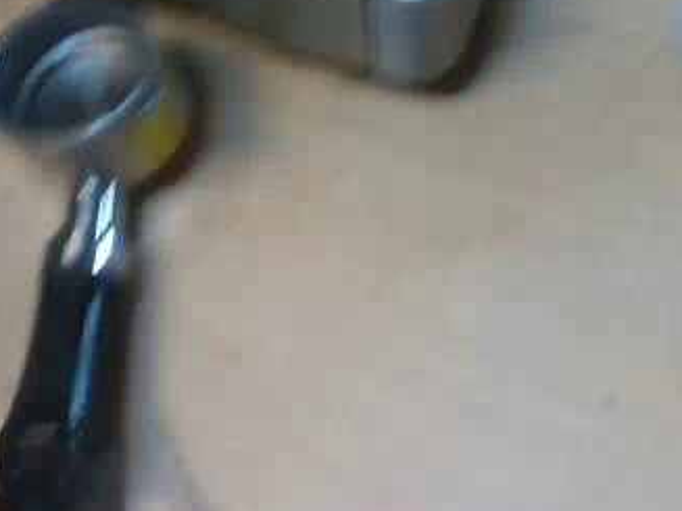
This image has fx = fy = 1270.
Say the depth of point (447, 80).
416 millimetres
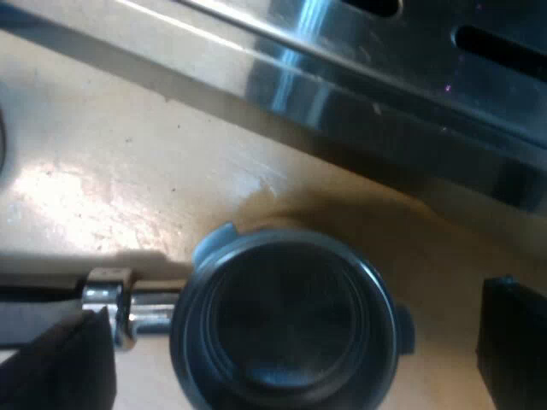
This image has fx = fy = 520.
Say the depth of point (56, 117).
169 millimetres
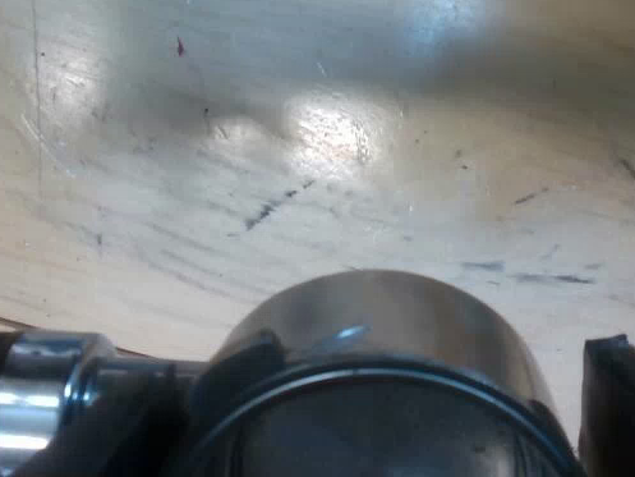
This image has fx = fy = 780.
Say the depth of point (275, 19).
252 millimetres
